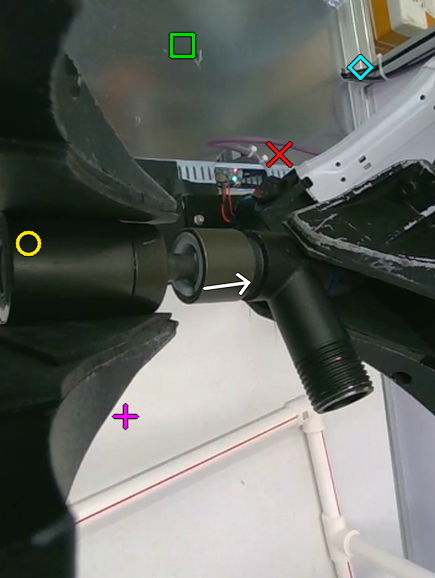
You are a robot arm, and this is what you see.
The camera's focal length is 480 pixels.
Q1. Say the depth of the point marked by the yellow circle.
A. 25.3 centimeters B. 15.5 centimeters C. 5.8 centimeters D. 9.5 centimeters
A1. C

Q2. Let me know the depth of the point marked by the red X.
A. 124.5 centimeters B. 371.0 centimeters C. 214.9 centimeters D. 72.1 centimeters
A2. D

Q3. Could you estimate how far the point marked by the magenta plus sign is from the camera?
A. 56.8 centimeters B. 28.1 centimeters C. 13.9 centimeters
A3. A

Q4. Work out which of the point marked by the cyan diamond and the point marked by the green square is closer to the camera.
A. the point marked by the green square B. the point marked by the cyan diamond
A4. A

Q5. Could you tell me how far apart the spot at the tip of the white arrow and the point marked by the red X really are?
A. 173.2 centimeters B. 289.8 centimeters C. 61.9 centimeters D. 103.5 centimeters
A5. C

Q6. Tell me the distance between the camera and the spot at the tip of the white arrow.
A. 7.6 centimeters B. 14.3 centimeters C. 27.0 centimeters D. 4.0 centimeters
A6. B

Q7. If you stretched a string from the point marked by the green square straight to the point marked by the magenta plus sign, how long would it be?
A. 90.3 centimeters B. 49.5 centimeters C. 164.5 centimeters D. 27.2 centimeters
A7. B

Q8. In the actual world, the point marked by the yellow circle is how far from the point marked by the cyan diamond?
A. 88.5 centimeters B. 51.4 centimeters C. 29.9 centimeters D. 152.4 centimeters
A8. A

